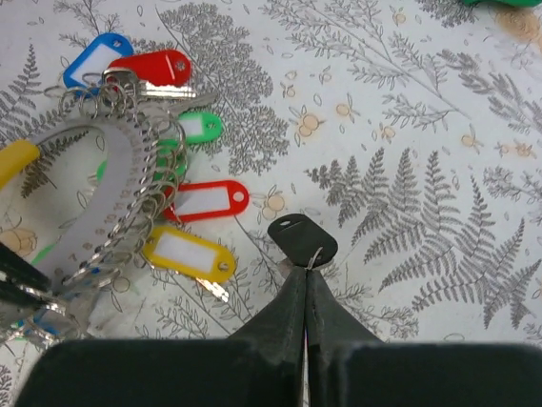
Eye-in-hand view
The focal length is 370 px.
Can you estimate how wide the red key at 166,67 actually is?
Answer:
0.018 metres
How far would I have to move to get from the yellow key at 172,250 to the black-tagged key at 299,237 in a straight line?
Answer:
0.069 metres
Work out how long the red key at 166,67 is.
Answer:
0.046 metres
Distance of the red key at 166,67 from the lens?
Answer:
0.223 metres
